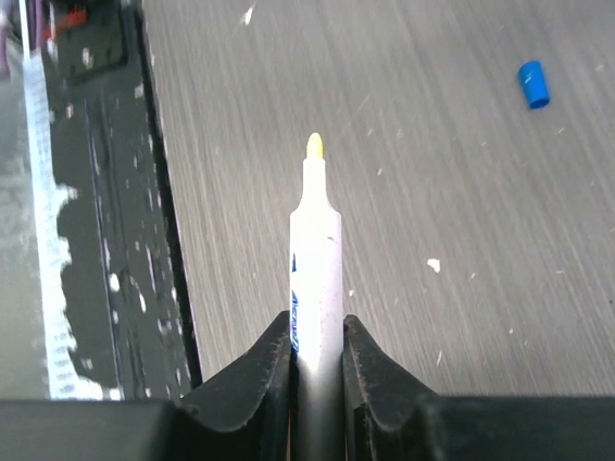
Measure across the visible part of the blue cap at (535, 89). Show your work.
True size: about 3.3 cm
Edge pixels: (527, 63), (541, 106)
Size in pixels = sqrt((541 - 527)^2 + (106 - 63)^2) = 45 px
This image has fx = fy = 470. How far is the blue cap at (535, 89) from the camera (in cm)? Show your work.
Depth = focal length * true size / size in pixels = 470 * 3.3 / 45 = 34.5 cm
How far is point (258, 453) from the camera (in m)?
0.062
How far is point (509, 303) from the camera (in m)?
0.316
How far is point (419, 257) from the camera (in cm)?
33.8
